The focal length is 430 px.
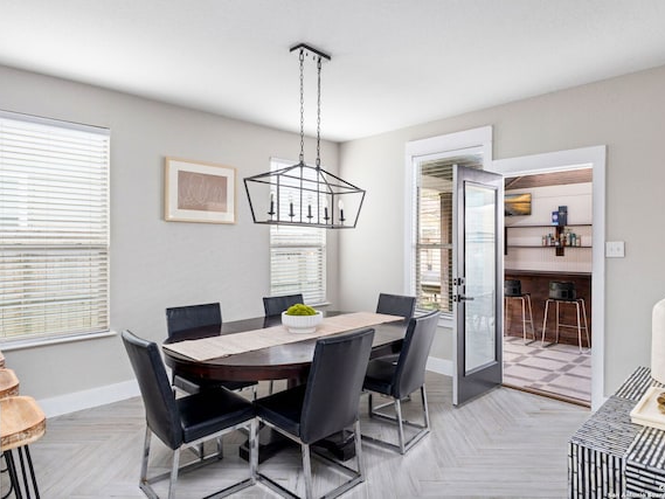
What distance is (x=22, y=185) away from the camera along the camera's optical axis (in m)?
3.24

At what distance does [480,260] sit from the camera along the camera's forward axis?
3901mm

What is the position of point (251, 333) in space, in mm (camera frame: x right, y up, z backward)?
(-551, -575, -2948)

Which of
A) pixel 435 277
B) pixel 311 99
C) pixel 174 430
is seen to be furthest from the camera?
pixel 435 277

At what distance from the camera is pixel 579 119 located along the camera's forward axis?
11.6ft

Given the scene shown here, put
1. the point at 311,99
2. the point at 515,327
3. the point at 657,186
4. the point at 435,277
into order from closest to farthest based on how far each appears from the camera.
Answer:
the point at 657,186
the point at 311,99
the point at 435,277
the point at 515,327

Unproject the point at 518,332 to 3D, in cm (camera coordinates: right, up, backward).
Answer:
(269, -120, -623)

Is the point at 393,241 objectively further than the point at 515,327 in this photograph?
No

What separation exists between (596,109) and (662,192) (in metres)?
0.82

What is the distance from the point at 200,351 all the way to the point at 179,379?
33.8 inches

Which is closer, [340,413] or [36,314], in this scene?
[340,413]

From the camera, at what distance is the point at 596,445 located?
1037 mm

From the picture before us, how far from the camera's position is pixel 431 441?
2972 mm

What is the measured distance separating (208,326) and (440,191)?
2.78 metres

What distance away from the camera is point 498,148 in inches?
160

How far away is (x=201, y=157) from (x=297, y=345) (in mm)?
2441

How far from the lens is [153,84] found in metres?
3.51

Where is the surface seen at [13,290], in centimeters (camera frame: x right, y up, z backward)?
(-238, -30, -322)

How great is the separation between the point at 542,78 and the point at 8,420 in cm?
390

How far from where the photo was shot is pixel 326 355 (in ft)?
6.94

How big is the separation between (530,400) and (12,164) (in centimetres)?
455

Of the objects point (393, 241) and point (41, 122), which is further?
point (393, 241)

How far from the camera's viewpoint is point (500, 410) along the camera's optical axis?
3.50 meters
